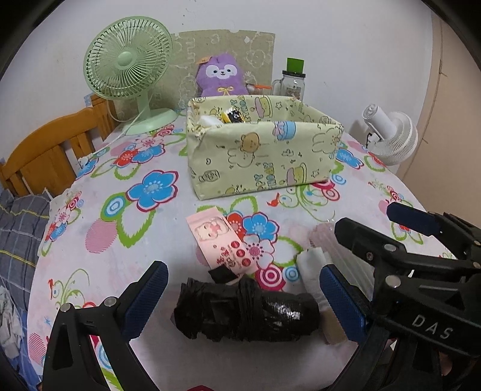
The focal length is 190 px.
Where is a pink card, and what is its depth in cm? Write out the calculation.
Pixel: (219, 243)
Edge pixels: (203, 254), (236, 235)
Size in the image = √((236 − 203)² + (254 − 235)²) = 38 px
Real size ≈ 3.9 cm
Distance from the camera = focal length × real size ÷ size in the image = 190 × 3.9 ÷ 38 = 19.5 cm
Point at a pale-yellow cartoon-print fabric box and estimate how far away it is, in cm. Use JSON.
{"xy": [286, 143], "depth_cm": 19.3}
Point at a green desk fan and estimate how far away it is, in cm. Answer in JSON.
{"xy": [121, 75], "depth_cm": 25.2}
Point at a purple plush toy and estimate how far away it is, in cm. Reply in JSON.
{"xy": [219, 76], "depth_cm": 41.5}
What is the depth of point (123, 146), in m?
0.354
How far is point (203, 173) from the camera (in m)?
0.199
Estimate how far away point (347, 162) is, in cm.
32.2
